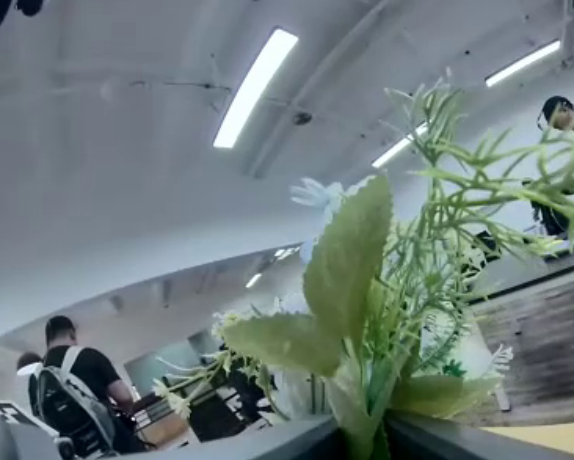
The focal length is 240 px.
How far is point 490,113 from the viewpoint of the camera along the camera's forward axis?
3.674 m

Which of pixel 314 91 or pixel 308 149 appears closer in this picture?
pixel 314 91

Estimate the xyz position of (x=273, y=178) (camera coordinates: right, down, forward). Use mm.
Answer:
(-258, -950, 4605)

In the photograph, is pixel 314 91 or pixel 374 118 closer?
pixel 314 91

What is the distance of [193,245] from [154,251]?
0.504 m

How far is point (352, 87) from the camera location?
3333mm

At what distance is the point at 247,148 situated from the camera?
396.1 centimetres

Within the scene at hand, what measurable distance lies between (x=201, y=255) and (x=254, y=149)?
184.9 cm

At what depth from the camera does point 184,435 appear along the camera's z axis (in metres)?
1.344

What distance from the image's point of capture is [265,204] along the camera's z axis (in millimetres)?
4230

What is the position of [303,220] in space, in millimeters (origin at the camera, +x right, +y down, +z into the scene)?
(290, -176, 4443)

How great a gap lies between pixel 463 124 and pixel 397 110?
1744 mm

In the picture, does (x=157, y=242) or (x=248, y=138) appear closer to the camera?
(x=157, y=242)

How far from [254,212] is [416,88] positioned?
3367 millimetres

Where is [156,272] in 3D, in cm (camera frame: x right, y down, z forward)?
(-161.9, 44.2, 291.4)

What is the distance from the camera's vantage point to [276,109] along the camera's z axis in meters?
3.415

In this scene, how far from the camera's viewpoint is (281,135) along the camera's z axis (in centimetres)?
375.7

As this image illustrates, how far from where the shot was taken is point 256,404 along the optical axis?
80.90 inches

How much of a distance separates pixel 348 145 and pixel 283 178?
4.557 ft

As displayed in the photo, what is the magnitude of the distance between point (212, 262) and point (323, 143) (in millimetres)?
2754

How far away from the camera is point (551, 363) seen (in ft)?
2.623
